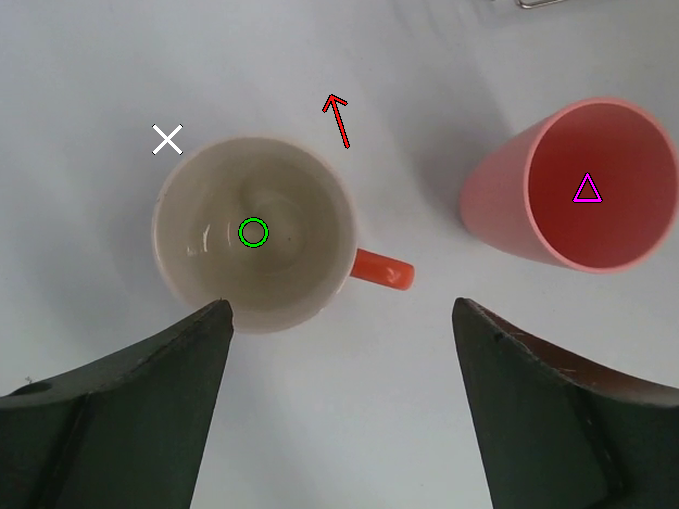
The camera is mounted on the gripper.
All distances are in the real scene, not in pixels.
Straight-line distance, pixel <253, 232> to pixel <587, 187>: 0.20 meters.
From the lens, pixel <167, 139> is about 0.26 meters away.
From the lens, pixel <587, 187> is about 0.24 meters away.
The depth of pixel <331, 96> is 0.27 meters.
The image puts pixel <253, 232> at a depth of 0.27 meters.
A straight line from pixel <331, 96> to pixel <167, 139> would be 0.11 meters long.
